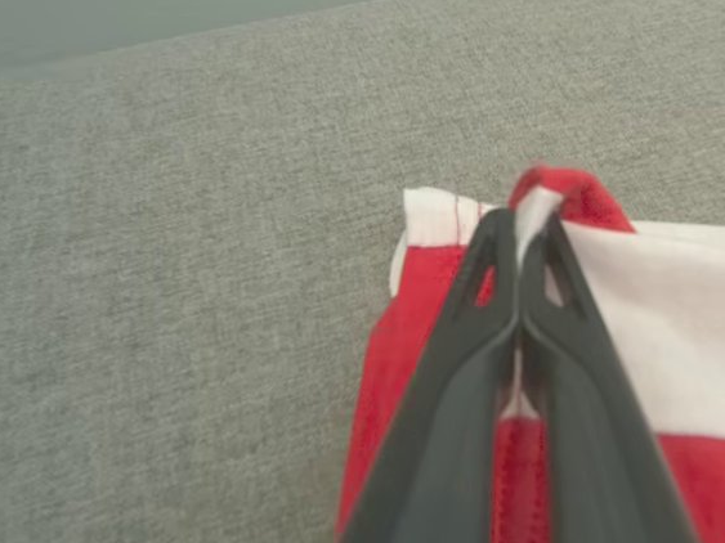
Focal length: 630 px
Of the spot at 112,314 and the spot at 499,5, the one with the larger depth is the spot at 499,5.
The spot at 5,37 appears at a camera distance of 0.468 meters.
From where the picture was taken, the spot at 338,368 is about 0.127 meters away.
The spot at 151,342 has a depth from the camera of 0.135 meters.
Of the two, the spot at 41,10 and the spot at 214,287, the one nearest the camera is the spot at 214,287.
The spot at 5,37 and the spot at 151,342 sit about 0.428 meters from each other.
